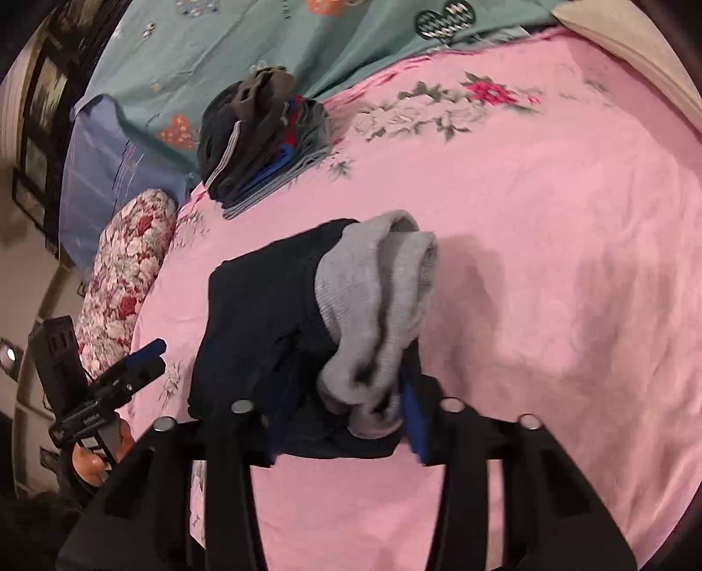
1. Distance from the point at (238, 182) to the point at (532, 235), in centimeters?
44.2
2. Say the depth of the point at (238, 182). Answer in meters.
0.424
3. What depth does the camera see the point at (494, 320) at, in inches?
5.9
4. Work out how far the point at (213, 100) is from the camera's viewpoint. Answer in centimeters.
36.2
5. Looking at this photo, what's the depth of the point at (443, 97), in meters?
0.305
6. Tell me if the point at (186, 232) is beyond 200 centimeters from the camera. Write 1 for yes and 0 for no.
0
